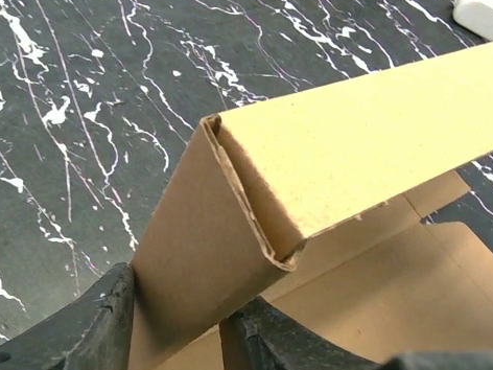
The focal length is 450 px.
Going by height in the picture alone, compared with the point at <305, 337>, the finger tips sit higher.
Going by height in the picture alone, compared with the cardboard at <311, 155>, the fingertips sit lower.
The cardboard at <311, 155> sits 88mm from the camera.
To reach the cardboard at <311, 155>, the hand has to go right.
